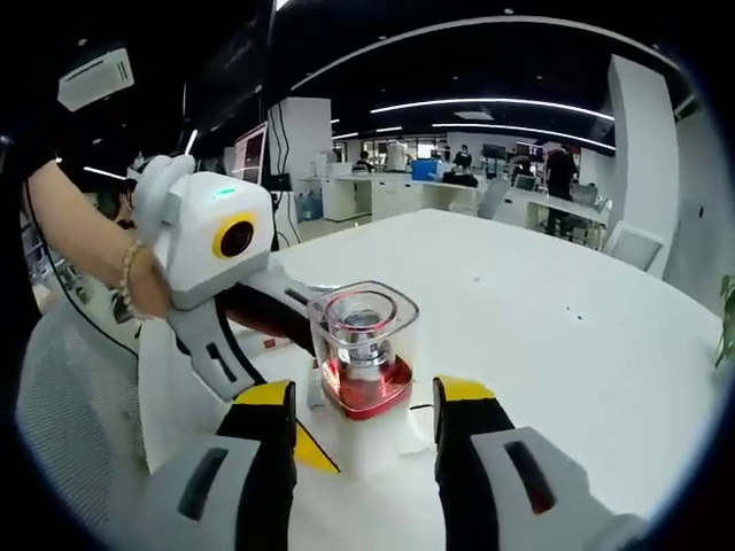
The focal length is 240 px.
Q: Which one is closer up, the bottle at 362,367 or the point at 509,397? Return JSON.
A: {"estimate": "bottle at 362,367"}
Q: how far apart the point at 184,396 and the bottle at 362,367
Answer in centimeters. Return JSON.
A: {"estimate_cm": 28.2}
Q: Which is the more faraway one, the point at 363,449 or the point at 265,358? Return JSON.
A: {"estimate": "point at 265,358"}
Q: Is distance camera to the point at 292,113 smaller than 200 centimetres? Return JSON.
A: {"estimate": false}
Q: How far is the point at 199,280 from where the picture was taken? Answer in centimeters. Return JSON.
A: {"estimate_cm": 10.7}
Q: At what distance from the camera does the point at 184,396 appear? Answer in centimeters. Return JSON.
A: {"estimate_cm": 21.4}
